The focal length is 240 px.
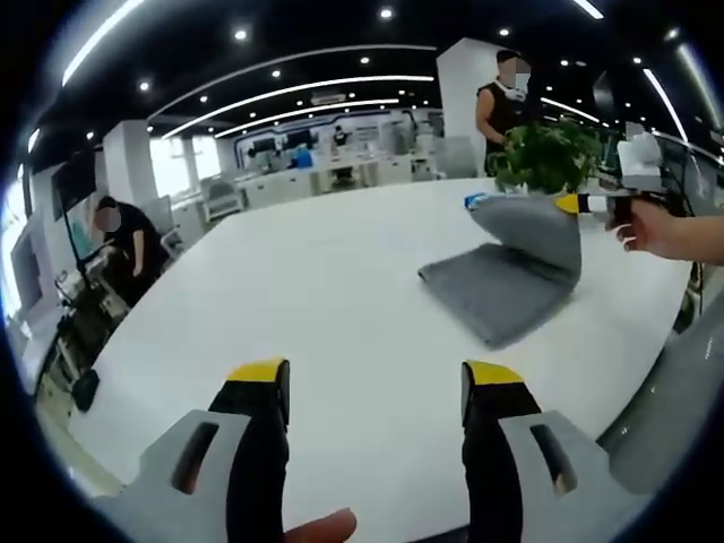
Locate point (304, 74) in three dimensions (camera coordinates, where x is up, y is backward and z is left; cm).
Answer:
(371.2, -352.2, 130.2)

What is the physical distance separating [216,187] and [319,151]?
141.8 cm

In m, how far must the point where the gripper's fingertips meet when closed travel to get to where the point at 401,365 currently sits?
0.13

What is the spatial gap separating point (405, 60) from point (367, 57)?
0.85 meters

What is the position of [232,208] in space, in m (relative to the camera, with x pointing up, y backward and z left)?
(0.613, -2.375, 1.585)

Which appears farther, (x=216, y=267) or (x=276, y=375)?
(x=216, y=267)

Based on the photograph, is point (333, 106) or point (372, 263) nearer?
point (372, 263)

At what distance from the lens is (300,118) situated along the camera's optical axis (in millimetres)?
5062

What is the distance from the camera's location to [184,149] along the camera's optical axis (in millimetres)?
4038

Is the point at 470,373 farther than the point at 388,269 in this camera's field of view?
No

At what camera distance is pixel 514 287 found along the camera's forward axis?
1.033 feet

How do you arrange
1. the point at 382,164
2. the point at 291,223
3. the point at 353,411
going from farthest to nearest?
the point at 382,164
the point at 291,223
the point at 353,411

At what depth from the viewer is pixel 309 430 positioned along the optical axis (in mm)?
176

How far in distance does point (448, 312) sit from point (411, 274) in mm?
115

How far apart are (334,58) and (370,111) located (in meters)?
2.12

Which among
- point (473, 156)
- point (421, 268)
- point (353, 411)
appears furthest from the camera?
point (473, 156)

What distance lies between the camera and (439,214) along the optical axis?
0.66m

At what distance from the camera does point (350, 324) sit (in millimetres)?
306

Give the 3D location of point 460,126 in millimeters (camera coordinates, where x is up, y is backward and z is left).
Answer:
(2093, -3077, -1387)

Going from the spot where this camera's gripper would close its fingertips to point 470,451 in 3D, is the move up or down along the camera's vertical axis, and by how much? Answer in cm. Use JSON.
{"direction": "down", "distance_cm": 2.1}

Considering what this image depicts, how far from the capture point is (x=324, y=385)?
0.734ft

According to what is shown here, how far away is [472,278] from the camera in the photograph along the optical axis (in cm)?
34.8

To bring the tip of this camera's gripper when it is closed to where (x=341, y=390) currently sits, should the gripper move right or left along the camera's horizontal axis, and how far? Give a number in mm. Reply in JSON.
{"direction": "left", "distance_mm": 27}

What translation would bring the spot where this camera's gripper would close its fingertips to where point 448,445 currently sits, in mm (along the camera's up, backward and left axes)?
(-103, -25, -68)

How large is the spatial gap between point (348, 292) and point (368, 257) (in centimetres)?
11.7

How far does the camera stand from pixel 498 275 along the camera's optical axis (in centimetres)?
34.6

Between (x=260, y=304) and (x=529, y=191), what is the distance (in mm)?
751
